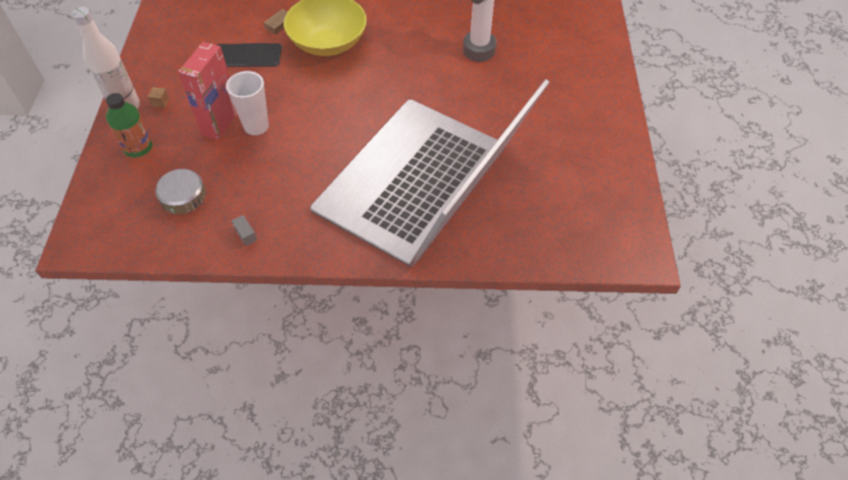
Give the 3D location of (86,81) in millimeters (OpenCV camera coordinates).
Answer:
(-1128, -530, 2351)

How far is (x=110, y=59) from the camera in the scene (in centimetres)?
133.0

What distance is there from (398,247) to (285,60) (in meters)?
0.557

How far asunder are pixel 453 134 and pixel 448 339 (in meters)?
0.635

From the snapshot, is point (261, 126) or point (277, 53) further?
point (277, 53)

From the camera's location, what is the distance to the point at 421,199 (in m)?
1.304

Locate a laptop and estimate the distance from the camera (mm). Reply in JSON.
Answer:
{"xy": [411, 179], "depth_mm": 1330}

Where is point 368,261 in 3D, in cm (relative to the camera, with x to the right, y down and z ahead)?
(-9.8, 3.8, 124.2)

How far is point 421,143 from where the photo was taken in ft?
4.534

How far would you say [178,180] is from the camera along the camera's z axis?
1297 mm

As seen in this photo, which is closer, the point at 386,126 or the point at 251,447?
the point at 386,126

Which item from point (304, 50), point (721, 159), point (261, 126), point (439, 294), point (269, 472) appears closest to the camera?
point (261, 126)

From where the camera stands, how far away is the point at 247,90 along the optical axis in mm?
1377

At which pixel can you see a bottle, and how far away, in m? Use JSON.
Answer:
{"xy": [127, 126], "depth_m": 1.306}

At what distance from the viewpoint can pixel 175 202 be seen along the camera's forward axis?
4.164 ft

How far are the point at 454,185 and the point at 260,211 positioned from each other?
364 mm

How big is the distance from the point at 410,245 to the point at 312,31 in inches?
24.47

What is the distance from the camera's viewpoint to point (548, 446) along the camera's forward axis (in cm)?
167.0

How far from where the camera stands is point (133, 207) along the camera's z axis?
51.40 inches
